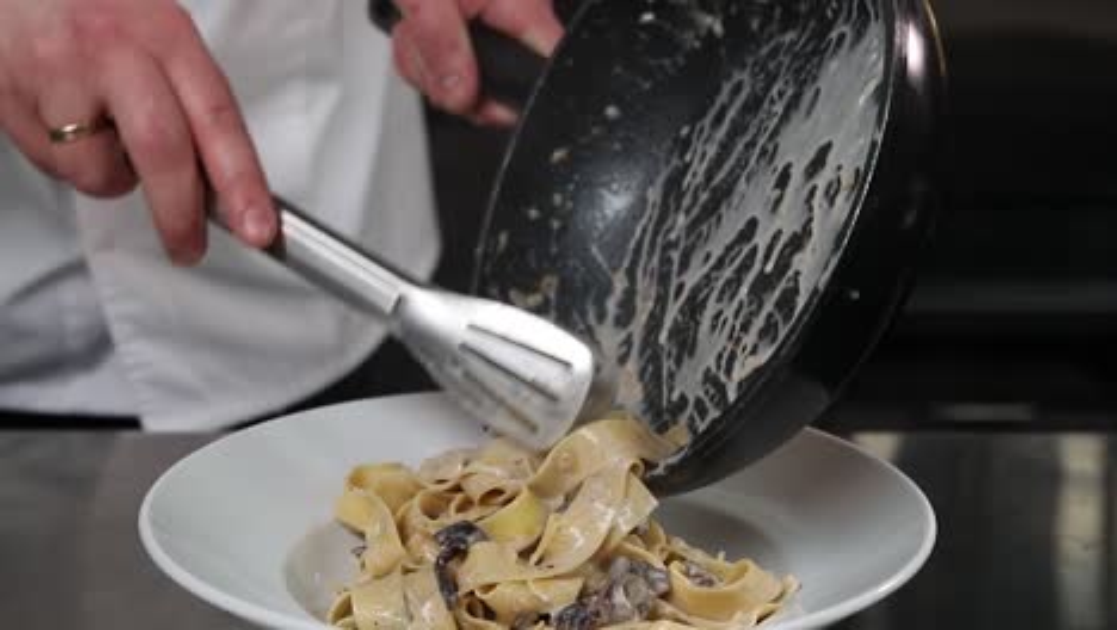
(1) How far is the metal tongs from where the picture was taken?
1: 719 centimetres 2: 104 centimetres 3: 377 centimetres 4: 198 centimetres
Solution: 2
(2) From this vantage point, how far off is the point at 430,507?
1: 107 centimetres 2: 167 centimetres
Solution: 1
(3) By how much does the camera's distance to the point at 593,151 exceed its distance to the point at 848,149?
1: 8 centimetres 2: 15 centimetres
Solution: 2
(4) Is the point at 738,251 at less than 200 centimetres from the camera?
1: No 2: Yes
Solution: 2
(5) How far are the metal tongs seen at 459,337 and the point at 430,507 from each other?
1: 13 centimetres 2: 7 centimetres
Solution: 2
